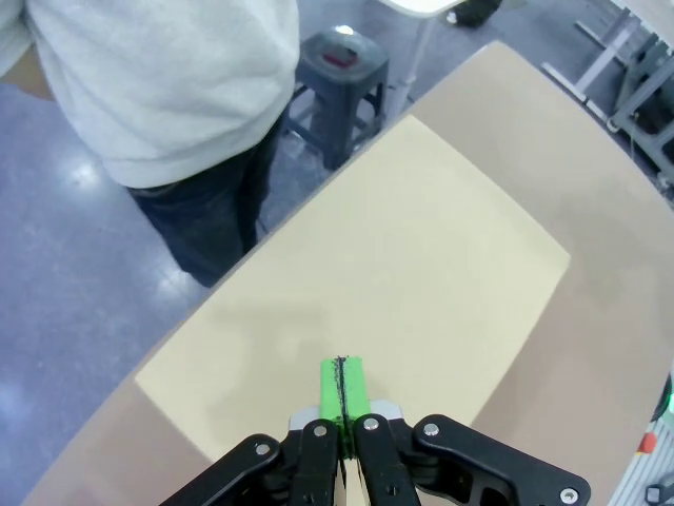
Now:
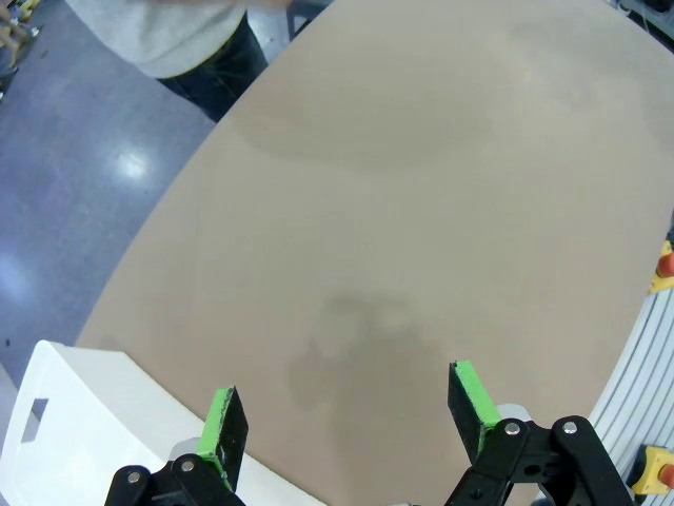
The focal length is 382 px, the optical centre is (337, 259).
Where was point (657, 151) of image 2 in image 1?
[659, 342]
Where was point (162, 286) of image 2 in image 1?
[151, 453]
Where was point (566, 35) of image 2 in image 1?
[606, 213]
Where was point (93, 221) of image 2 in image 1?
[38, 247]
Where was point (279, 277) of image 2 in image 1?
hidden
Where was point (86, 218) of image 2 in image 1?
[32, 241]
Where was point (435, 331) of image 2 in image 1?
out of view
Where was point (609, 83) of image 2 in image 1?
[634, 272]
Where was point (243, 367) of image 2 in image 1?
out of view
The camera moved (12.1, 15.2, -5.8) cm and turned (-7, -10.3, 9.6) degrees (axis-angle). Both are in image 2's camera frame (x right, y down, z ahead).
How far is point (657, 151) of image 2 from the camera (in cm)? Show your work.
Match in image 1: (659, 342)
Lens distortion: too large to triangulate
Depth by eye ≈ 41.3 cm
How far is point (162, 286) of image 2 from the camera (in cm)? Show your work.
Match in image 1: (151, 453)
Lens distortion: too large to triangulate
Depth by eye ≈ 44.5 cm
